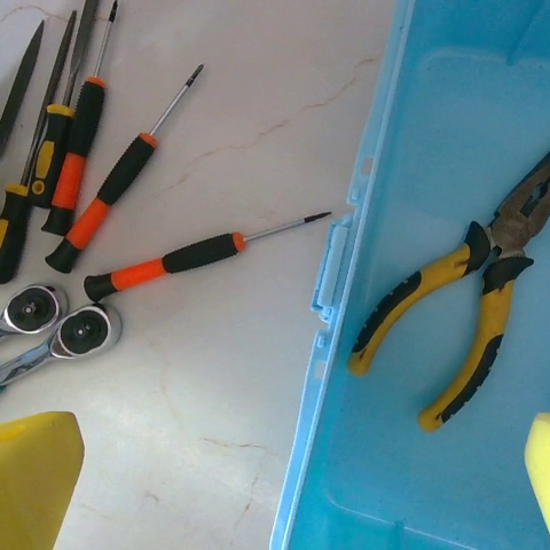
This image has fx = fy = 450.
Suppose the pliers at (x=492, y=313) and the red-and-black screwdrivers at (x=105, y=201) swapped spots. In the image, which side of the pliers at (x=492, y=313) would the red-and-black screwdrivers at (x=105, y=201) then be on: right or left?
Answer: Right
If you sort the red-and-black screwdrivers at (x=105, y=201) and the pliers at (x=492, y=313) by x ascending, which is at index 0, the pliers at (x=492, y=313) or the red-and-black screwdrivers at (x=105, y=201)?
Answer: The red-and-black screwdrivers
If the photo were flipped upside down, which of the pliers at (x=492, y=313) or the red-and-black screwdrivers at (x=105, y=201) would end up nearer the top edge?
Answer: The pliers
Scanning the photo bottom row first and moving up, which gets encountered earlier, the pliers at (x=492, y=313) or the red-and-black screwdrivers at (x=105, y=201)?
Answer: The pliers
